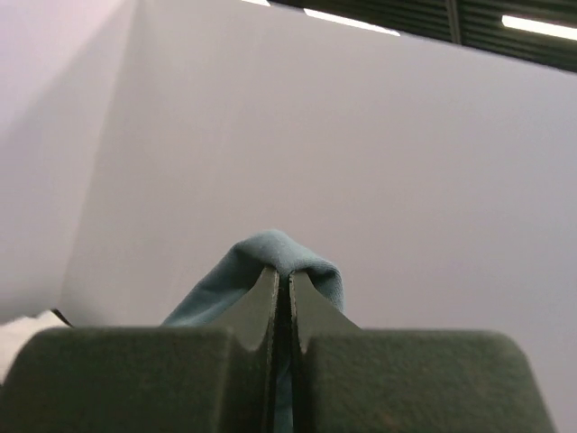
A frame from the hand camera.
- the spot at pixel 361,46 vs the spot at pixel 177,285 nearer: the spot at pixel 361,46
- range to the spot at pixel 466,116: 54.0 centimetres
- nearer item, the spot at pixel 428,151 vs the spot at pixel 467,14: the spot at pixel 428,151
